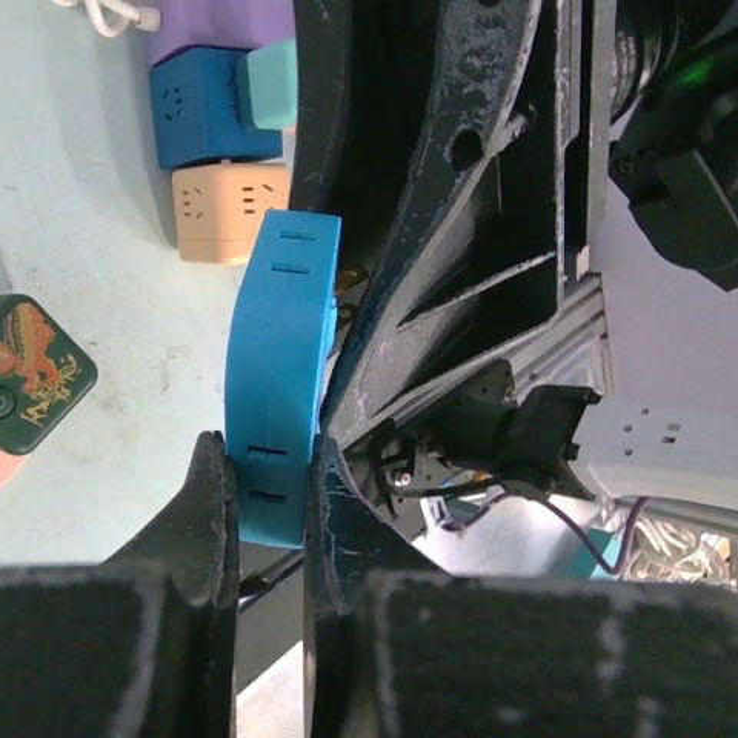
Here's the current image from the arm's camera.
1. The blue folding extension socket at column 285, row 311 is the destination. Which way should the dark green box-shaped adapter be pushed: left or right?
Right
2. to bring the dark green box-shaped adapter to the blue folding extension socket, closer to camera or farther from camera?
Closer
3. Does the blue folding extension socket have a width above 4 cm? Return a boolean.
False
